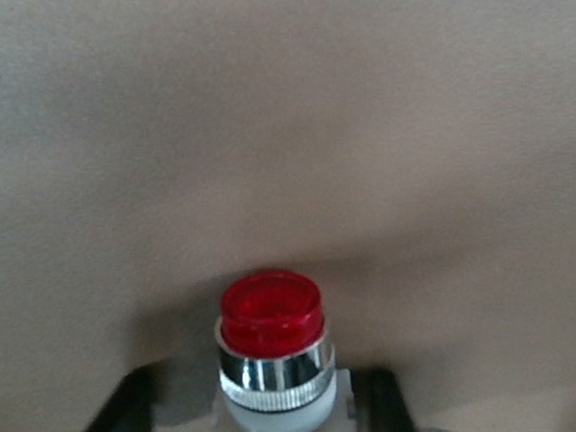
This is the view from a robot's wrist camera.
Could you estimate how far the red button near (x=274, y=372) is from the camera? In cm, please. Round it. Number only.
12

I'd like to know which is nearer the camera: the surface at (x=126, y=391) or the surface at (x=270, y=331).
surface at (x=270, y=331)

distance from camera to the surface at (x=510, y=108)? In cm, please. Round it. Number only.
12

From this vantage point, how far off is the surface at (x=54, y=242)? In cm, please. Round it. Number only.
14

the depth at the surface at (x=425, y=264)? In cm, please. Round it. Number only.
14

Not the pixel distance, the real one: how far is the surface at (x=462, y=198) from the red button near (x=274, y=372)? In cm, please. Round it. Number only.
6

Please report the distance between the lens and the surface at (x=27, y=280). In cm, please. Round it. Number only.
14

